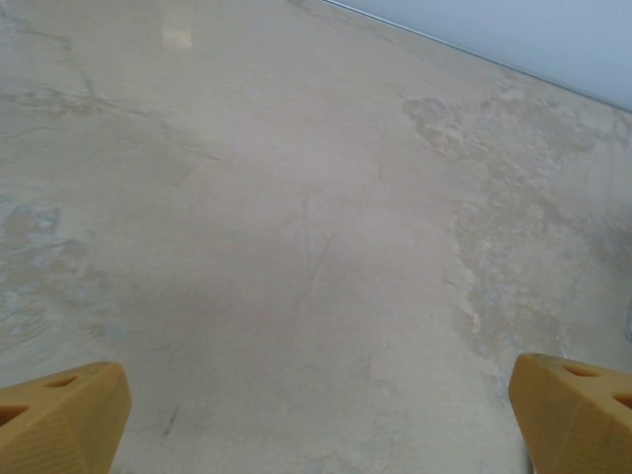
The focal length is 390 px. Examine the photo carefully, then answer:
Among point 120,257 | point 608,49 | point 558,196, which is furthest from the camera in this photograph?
point 608,49

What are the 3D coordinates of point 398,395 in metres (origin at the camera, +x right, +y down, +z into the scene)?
(0.049, 0.092, 0.218)

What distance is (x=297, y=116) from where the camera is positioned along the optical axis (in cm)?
31.9

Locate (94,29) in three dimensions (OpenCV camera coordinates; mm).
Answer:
(-174, -164, 305)

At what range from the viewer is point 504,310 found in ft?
0.894

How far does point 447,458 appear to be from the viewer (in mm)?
207

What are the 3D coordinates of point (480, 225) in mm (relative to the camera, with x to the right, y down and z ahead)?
(137, -7, 312)

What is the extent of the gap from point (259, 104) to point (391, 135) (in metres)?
0.118

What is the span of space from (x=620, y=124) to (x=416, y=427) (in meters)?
0.498

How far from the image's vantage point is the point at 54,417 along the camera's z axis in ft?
0.229

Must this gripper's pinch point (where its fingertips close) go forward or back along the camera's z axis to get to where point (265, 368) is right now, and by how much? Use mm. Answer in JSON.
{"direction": "forward", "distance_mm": 111}

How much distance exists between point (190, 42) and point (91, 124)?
12.6cm

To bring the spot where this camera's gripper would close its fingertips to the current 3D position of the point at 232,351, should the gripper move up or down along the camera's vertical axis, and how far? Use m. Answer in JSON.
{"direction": "down", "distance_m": 0.028}

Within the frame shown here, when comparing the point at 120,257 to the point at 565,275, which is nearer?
the point at 120,257

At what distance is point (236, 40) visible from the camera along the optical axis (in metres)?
0.350

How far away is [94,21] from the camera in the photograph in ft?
1.016

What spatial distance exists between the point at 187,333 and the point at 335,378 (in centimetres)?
8.4

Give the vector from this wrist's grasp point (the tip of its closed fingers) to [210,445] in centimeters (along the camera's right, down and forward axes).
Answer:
(-4.8, 6.5, 8.6)

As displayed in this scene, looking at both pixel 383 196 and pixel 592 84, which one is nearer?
pixel 383 196

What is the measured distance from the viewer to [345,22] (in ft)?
1.391

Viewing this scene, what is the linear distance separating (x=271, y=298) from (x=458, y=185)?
200 mm

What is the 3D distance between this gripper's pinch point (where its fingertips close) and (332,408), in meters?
0.125

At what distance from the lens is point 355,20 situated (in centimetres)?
43.2

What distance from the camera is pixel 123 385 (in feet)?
0.306

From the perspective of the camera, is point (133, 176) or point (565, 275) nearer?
point (133, 176)

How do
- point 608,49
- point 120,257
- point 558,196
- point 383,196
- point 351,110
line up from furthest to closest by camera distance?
1. point 608,49
2. point 558,196
3. point 351,110
4. point 383,196
5. point 120,257

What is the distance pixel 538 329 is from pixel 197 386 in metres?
0.234
